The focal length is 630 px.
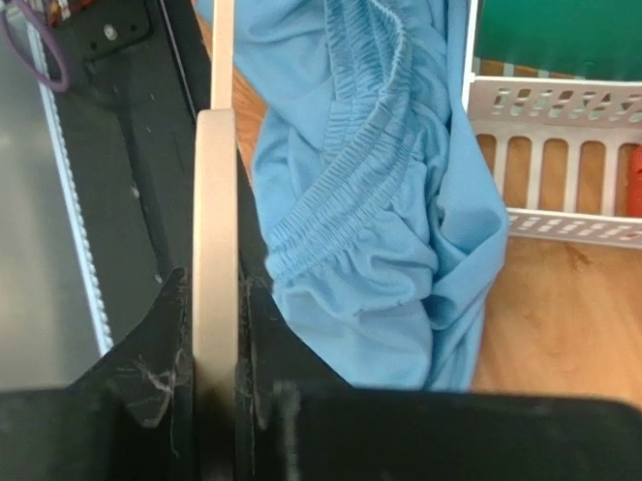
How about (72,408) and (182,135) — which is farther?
(182,135)

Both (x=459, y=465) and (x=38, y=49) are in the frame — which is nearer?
(x=459, y=465)

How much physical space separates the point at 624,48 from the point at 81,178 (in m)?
0.415

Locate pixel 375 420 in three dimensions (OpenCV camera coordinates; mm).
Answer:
(3, 10, 35)

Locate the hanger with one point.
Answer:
(215, 190)

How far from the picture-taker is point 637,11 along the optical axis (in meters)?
0.378

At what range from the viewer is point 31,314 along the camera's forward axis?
0.512 m

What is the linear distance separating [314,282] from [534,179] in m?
0.178

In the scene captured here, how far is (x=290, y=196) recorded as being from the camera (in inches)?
19.03

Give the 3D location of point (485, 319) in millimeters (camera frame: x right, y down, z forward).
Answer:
(113, 56, 466)

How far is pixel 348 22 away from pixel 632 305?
27.7 centimetres

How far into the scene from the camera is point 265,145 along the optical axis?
495 millimetres

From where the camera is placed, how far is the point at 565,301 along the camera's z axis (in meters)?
0.461

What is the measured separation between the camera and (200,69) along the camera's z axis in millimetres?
523

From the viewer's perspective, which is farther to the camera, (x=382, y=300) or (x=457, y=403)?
(x=382, y=300)

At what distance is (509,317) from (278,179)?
0.638ft

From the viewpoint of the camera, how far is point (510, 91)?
413 millimetres

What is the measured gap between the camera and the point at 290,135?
1.563 ft

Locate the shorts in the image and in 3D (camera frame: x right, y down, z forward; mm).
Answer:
[379,190], at (35, -32, 407)
